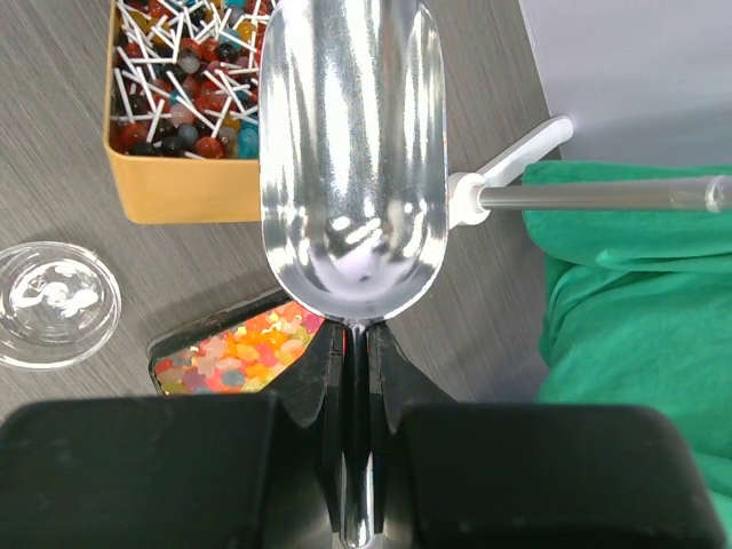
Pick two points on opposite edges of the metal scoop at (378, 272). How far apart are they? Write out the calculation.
Physical size ≈ 5.1 cm
Edges: (275, 274), (437, 271)
Size in pixels = √((437 - 275)² + (274 - 271)²) = 162 px
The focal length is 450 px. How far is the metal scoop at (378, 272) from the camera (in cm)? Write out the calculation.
Distance from the camera = focal length × physical size / size in pixels = 450 × 5.1 / 162 = 14.2 cm
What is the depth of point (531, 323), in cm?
59.4
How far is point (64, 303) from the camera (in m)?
0.335
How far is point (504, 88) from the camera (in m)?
0.527
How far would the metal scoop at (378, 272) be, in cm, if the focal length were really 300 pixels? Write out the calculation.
Distance from the camera = focal length × physical size / size in pixels = 300 × 5.1 / 162 = 9.4 cm
